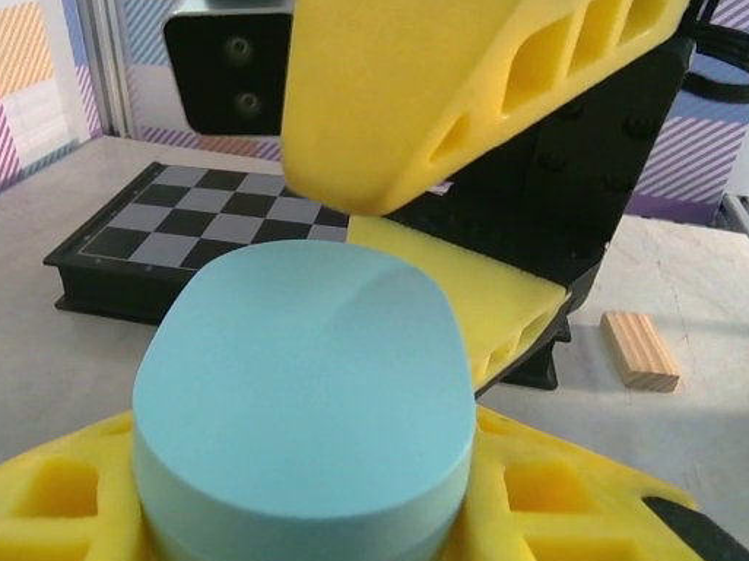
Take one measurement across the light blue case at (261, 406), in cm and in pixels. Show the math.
True size ≈ 3.6 cm
Endpoints: (133, 406), (475, 406)
Size in pixels = 475 - 133 = 342 px
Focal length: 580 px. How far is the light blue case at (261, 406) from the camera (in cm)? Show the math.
Distance from the camera = focal length * true size / size in pixels = 580 * 3.6 / 342 = 6.1 cm
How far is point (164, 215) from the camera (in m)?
0.471
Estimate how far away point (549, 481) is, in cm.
6.6
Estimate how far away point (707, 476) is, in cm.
30.2
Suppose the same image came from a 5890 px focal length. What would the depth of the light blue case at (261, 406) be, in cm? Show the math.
Distance from the camera = focal length * true size / size in pixels = 5890 * 3.6 / 342 = 62.0 cm
